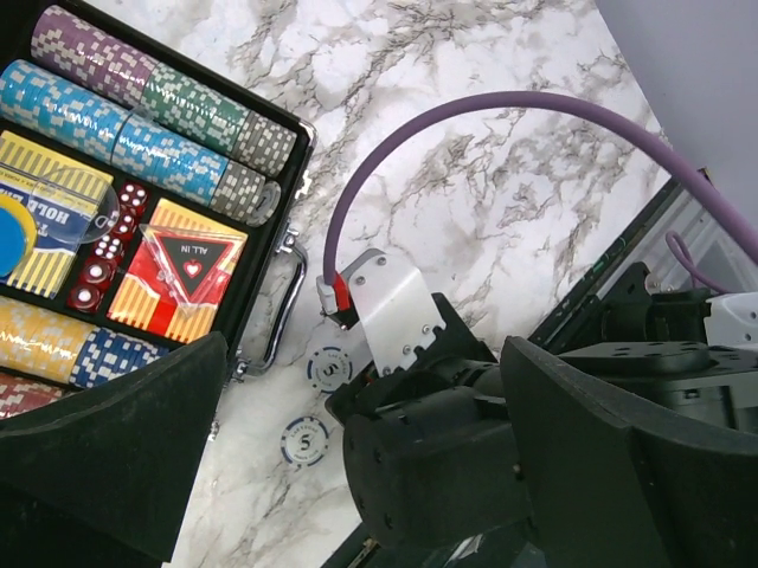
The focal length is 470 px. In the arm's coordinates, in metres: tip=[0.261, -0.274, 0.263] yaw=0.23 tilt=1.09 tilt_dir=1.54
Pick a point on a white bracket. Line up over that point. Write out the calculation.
White bracket: pixel (398, 314)
Going straight down, the gripper lands at: (246, 355)
Gap right in the picture ≈ 0.073 m
Gap up in the picture ≈ 0.024 m
Picture right, in the arm's axes = (cos(yaw), sin(yaw)) = (cos(0.23), sin(0.23)) = (0.974, 0.228)
Picture up, in the arm's axes = (-sin(yaw), cos(yaw)) = (-0.228, 0.974)
Move = gap right · picture right + gap up · picture up = 0.073 · (0.974, 0.228) + 0.024 · (-0.228, 0.974) = (0.066, 0.040) m
Target = tip + move = (0.261, -0.274) + (0.066, 0.040) = (0.327, -0.234) m
Distance to move = √(0.066² + 0.040²) = 0.077 m
Lined up before moving (within 0.02 m)? 0.077 ≥ 0.02, so no
